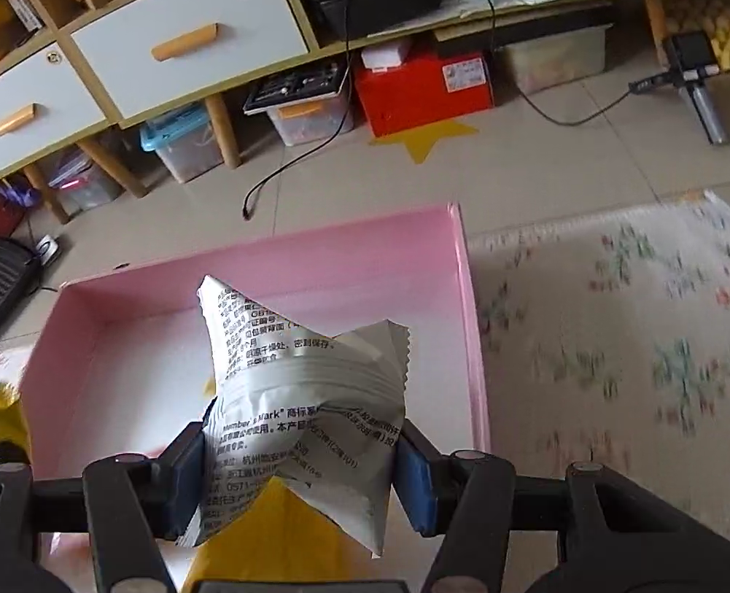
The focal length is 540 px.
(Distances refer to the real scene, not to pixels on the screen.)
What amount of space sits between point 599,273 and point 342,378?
0.192m

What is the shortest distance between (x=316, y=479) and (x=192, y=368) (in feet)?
0.626

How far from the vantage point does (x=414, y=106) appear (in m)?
0.894

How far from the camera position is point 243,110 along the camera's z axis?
95.7 centimetres

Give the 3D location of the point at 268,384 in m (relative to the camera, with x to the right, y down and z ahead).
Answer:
(-0.021, 0.019, 0.117)

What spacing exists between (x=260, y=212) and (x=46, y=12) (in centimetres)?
51.8

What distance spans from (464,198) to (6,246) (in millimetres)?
1020

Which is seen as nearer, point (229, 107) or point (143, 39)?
point (143, 39)

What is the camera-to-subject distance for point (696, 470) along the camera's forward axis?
18.7 cm

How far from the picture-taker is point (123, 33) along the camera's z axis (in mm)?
744

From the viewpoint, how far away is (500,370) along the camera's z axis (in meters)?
0.244

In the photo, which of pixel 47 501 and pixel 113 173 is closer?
pixel 47 501

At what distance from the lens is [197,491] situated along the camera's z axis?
108mm

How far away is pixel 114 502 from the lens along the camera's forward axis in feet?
0.240

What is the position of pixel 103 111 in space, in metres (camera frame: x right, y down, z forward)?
(-0.461, -0.339, 0.856)

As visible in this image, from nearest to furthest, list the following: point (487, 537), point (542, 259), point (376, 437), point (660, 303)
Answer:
point (487, 537), point (376, 437), point (660, 303), point (542, 259)

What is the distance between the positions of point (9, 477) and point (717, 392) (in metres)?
0.256

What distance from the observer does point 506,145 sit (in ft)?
2.737

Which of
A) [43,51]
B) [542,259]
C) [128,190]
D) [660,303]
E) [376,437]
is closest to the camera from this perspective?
[376,437]

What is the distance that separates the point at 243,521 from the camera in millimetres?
182

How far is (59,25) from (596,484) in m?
0.970

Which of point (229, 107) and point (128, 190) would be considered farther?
point (128, 190)

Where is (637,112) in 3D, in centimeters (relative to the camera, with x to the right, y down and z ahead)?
(46.8, -30.6, 79.8)
